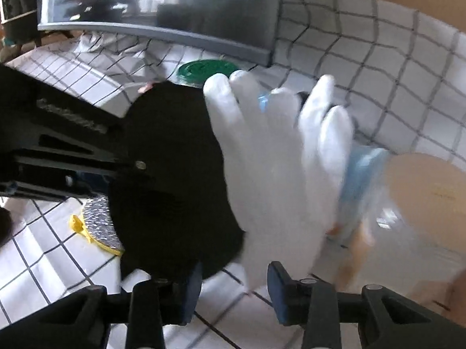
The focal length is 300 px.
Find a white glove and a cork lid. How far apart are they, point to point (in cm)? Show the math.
White glove: at (283, 170), depth ≈ 20.8 cm
Cork lid: at (434, 196), depth ≈ 12.9 cm
Offset across the image ≈ 7.1 cm
Depth offset = 20.8 - 12.9 = 7.9 cm
Distance = √(offset across the image² + depth offset²) = √(7.1² + 7.9²) = 10.6 cm
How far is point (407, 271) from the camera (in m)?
0.136
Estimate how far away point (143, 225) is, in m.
0.171
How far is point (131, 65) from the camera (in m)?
0.443
